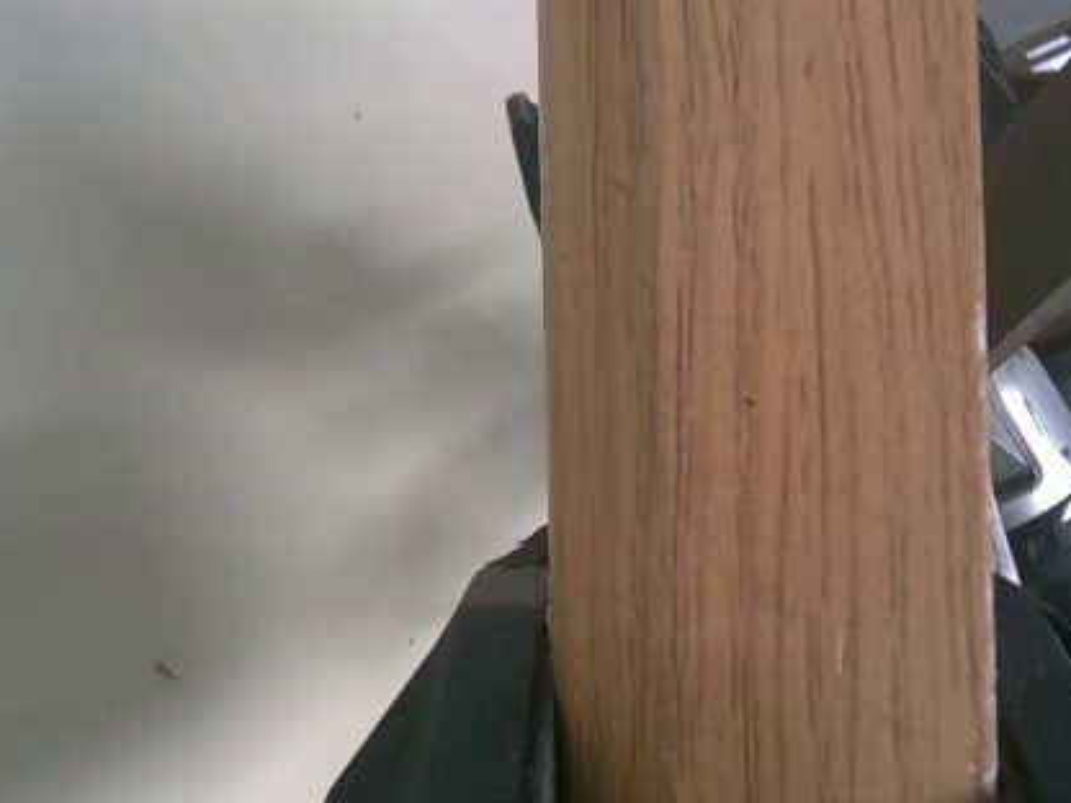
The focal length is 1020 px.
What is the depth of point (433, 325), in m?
0.330
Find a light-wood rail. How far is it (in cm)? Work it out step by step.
Pixel: (765, 474)
Endpoints: (551, 478), (984, 468)
Size in pixels = √((984 − 551)² + (478 − 468)²) = 433 px
Physical size ≈ 3.0 cm
Distance = focal length × physical size ÷ size in pixels = 1020 × 3.0 ÷ 433 = 7.1 cm
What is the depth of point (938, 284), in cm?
7.1
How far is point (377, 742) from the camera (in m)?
0.068
